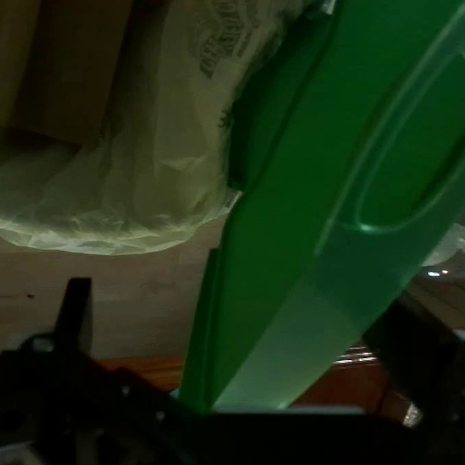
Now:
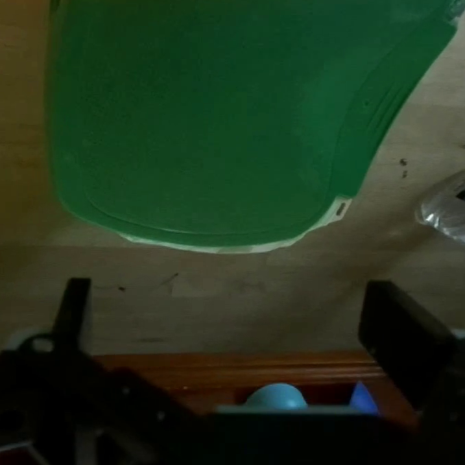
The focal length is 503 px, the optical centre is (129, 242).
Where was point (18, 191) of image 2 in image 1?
out of view
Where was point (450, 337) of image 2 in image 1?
on the gripper
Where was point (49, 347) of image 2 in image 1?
on the gripper
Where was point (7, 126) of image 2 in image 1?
out of view
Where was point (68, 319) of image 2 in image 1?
on the gripper
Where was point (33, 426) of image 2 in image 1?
on the gripper
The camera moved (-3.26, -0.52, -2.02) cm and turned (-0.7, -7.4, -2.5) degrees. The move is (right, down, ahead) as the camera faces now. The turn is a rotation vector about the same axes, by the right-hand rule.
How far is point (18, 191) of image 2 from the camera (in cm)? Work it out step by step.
Match in image 1: out of view, so can't triangulate
Depth ≈ 54.4 cm
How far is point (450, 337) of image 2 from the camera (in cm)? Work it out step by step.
Match in image 1: it moves with the camera, so can't triangulate
Depth ≈ 12.4 cm
